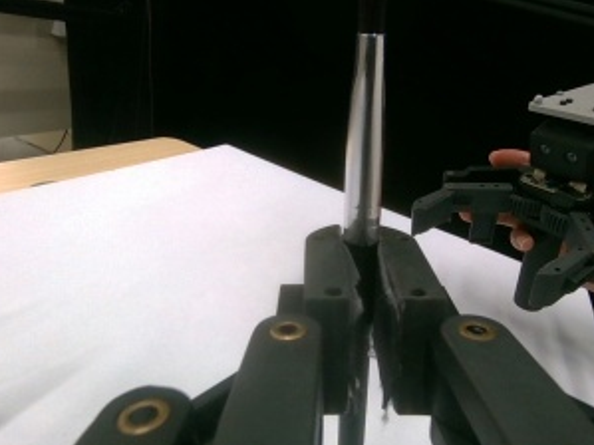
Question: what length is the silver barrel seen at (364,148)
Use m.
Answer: 0.043

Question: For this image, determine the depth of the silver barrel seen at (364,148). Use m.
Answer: 0.088

